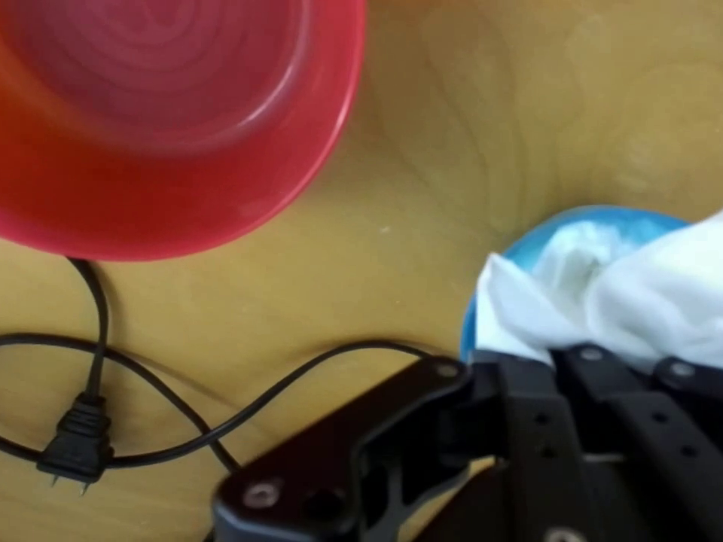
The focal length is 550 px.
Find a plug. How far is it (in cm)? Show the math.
Pixel: (77, 454)
Edges: (65, 477), (105, 403)
Size in pixels = √((105 − 65)² + (477 − 403)²) = 84 px
True size ≈ 3.5 cm
Depth = focal length × true size / size in pixels = 550 × 3.5 / 84 = 22.9 cm
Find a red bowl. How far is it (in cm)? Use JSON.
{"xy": [144, 114], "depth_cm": 16.4}
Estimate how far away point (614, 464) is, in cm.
9.5
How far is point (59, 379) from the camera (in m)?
0.222
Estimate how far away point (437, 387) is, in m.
0.113
